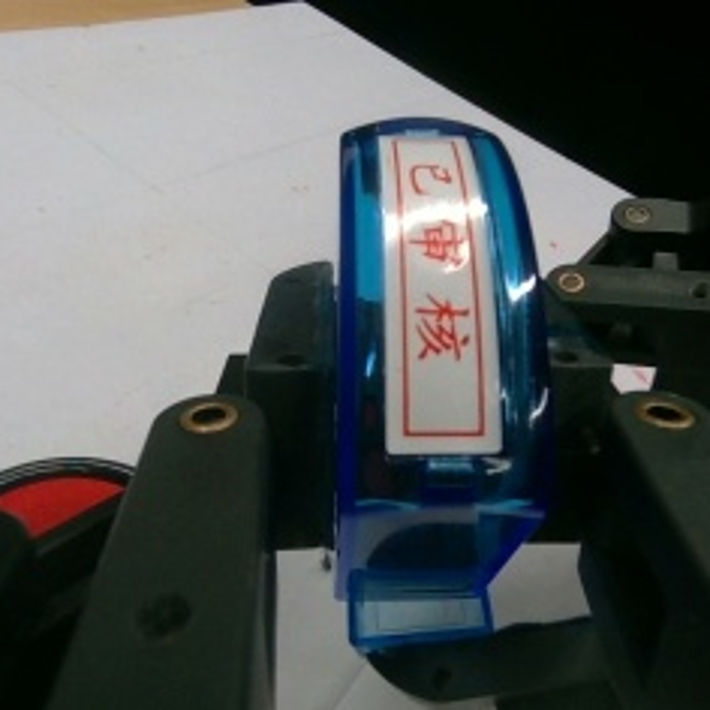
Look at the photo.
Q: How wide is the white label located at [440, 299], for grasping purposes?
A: 0.013 m.
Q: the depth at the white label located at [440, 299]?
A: 0.081 m.
